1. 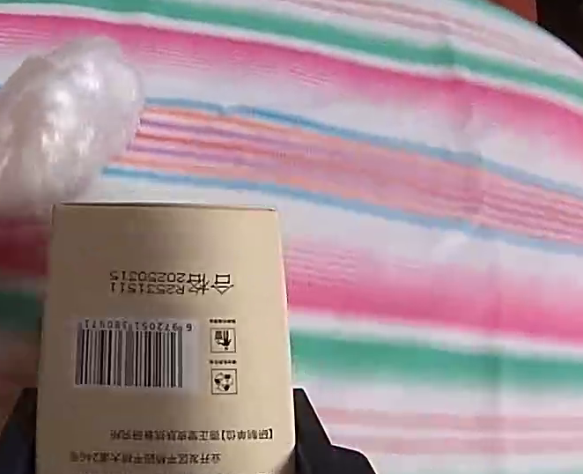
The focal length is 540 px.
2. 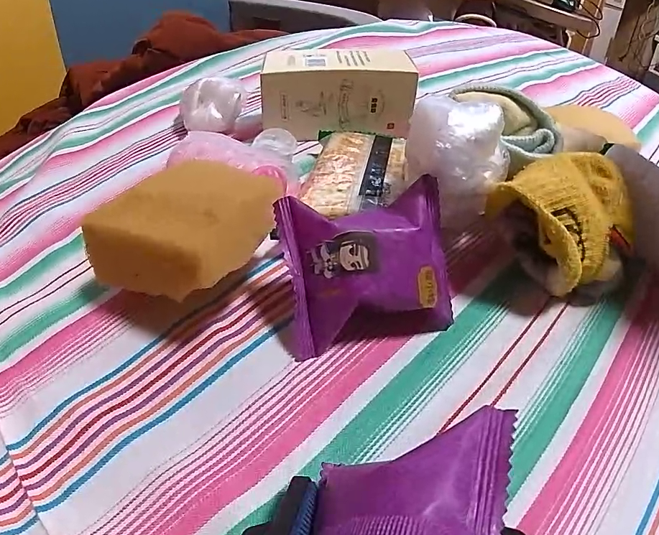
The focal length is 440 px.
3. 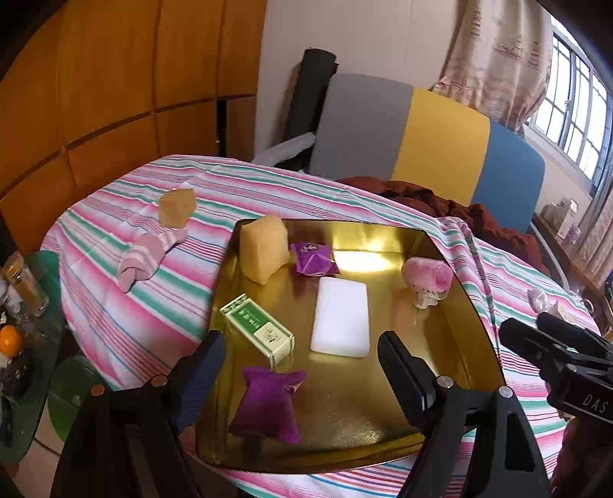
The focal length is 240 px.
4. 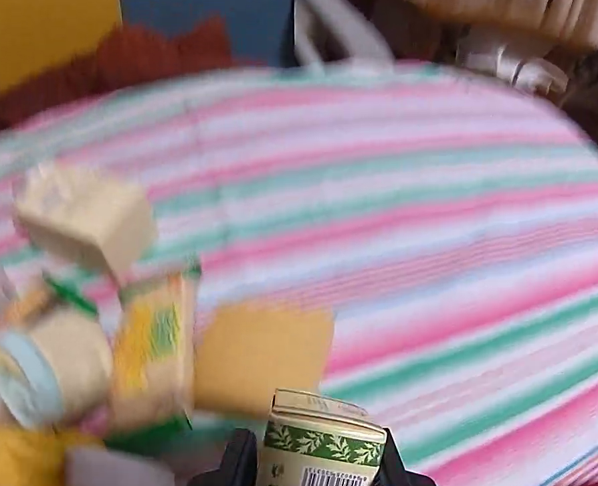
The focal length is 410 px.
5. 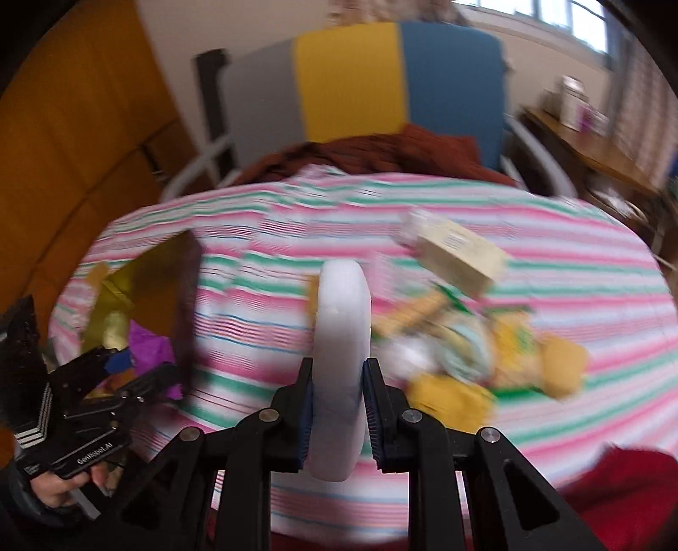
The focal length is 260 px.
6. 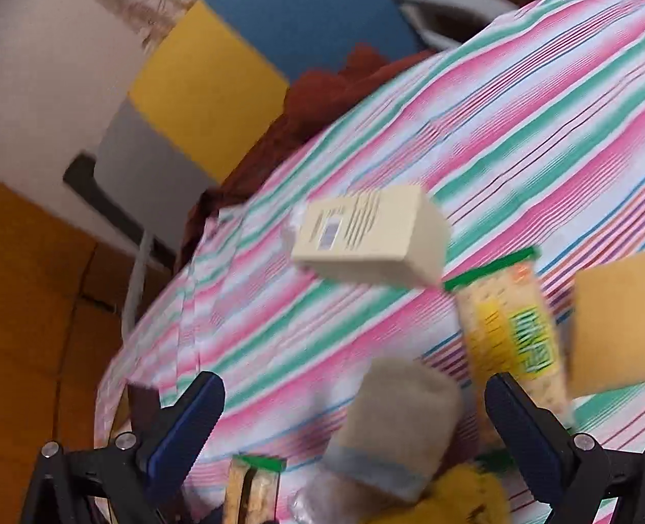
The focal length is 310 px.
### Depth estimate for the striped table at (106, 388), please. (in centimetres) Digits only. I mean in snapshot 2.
14.6

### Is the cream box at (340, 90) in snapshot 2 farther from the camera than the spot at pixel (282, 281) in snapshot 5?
no

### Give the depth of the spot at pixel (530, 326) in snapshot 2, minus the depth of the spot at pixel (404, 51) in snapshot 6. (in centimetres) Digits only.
-51.7

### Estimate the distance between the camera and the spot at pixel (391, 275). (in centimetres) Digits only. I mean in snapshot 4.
28.5

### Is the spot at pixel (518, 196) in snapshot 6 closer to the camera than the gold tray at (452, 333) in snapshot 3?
yes

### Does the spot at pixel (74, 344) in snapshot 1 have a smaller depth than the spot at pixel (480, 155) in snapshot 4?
yes

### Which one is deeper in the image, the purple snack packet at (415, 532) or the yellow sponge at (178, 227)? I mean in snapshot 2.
yellow sponge

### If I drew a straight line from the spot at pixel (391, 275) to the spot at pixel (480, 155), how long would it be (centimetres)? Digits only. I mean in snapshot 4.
19.4

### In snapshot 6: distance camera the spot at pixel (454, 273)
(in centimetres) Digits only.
18.9

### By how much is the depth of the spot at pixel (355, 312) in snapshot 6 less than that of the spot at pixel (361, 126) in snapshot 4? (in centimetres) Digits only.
16.9

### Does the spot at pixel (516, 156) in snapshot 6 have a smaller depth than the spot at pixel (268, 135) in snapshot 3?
yes

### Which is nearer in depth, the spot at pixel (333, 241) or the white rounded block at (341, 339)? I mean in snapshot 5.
white rounded block at (341, 339)

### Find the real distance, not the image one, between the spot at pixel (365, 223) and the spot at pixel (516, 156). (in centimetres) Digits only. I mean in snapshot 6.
12.6

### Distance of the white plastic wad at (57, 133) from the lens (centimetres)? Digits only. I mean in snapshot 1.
13.9

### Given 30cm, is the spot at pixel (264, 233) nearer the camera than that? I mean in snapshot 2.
yes

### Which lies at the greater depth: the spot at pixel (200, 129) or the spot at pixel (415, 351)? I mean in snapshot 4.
spot at pixel (200, 129)

